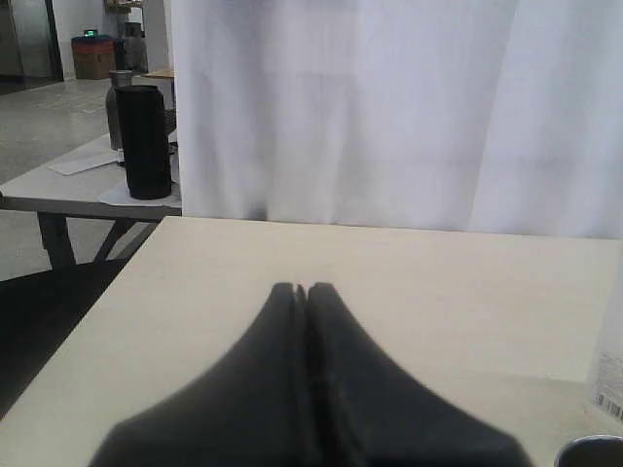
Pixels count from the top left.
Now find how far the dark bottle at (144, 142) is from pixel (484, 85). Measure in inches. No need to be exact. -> 19
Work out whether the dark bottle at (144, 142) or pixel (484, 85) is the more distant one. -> dark bottle at (144, 142)
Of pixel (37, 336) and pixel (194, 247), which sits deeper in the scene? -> pixel (194, 247)
